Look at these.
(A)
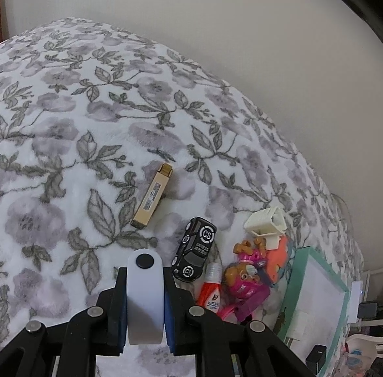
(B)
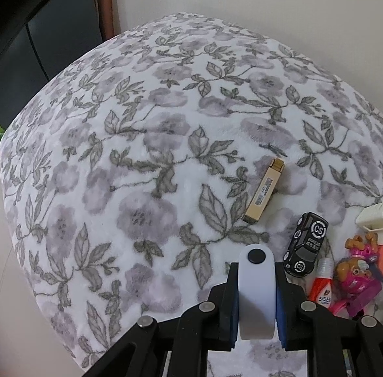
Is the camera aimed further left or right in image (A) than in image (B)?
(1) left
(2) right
2
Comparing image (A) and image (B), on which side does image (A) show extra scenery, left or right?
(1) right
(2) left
1
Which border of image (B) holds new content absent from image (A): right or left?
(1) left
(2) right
1
